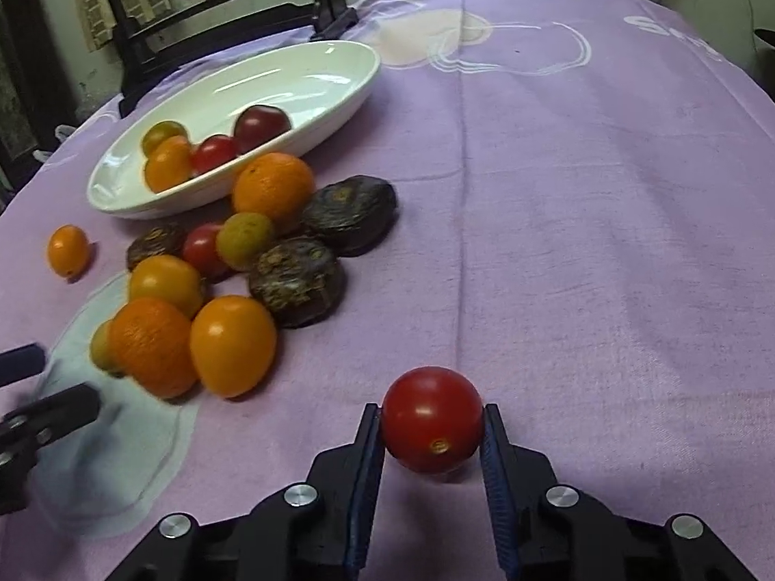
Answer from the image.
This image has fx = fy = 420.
the cherry tomato_width:
2.6 cm
measured distance the white dish at (321, 70) to the cherry tomato at (431, 416):
34.7 cm
camera range to the white dish:
32.8 cm
sensor-to-cherry tomato distance:
10.2 cm
